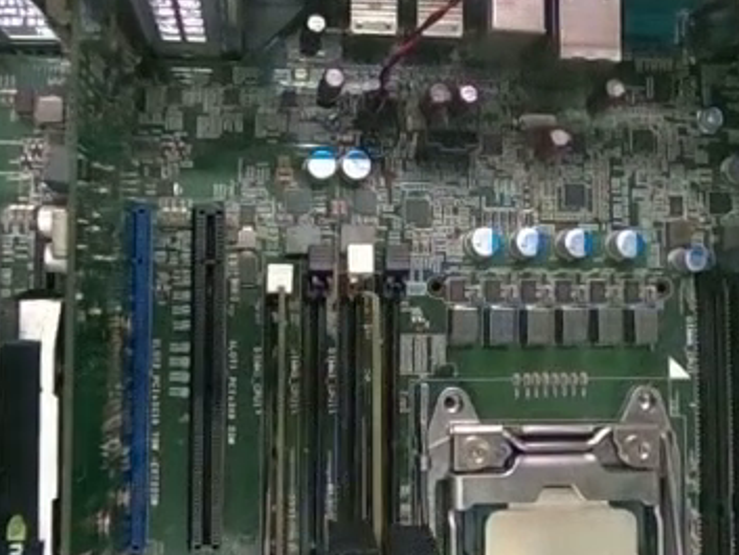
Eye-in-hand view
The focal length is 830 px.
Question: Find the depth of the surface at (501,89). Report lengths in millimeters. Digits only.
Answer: 239

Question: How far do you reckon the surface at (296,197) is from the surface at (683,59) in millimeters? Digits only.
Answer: 122

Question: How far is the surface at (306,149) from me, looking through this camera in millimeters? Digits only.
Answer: 231

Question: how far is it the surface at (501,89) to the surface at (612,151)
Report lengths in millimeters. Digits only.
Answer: 37

